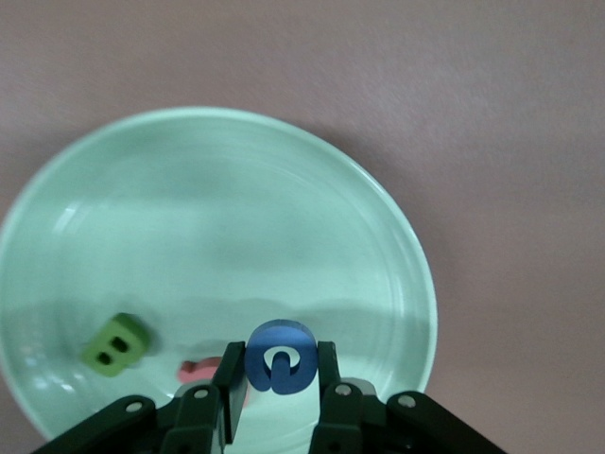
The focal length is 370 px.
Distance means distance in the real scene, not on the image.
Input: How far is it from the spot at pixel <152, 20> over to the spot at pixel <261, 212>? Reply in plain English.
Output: Close to 9.5 centimetres.
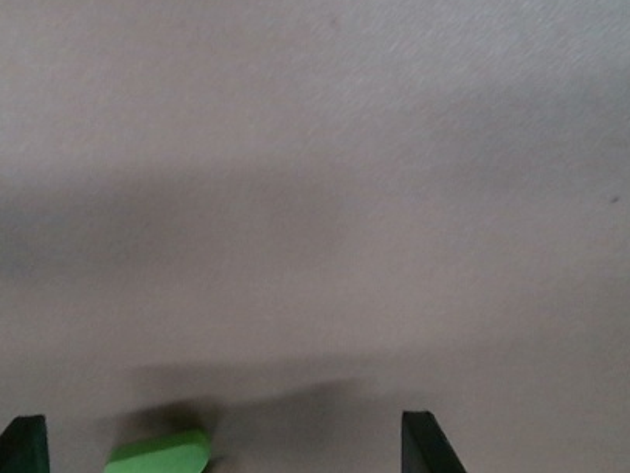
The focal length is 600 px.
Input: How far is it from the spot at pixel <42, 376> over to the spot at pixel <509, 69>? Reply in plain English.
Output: Close to 16.1 centimetres.
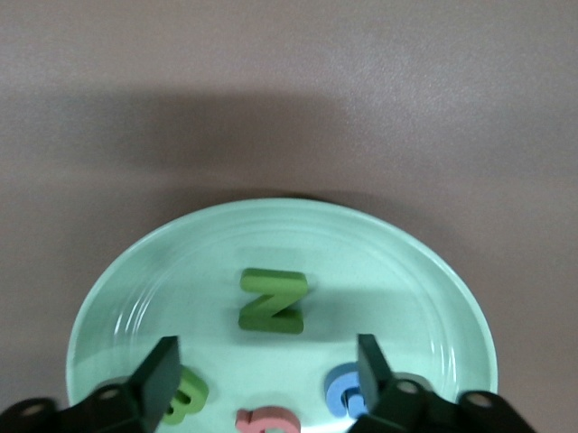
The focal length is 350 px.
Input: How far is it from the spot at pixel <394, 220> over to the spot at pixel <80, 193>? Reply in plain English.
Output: Close to 14.7 centimetres.
